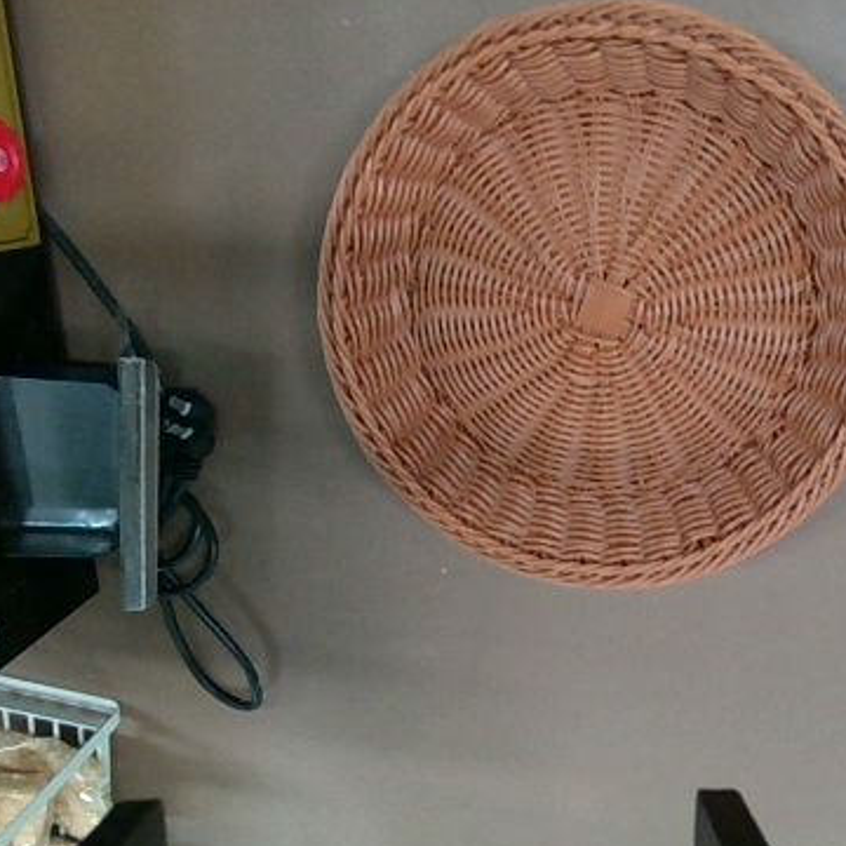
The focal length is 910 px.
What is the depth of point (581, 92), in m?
0.448
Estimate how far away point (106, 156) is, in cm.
51.0
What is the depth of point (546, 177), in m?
0.468
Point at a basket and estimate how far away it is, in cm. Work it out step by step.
Pixel: (612, 290)
Edge pixels: (612, 1), (612, 586)
Apparent size = 586 − 1 = 585 px
Actual size ≈ 28.8 cm
Depth = focal length × actual size / apparent size = 910 × 28.8 / 585 = 44.8 cm
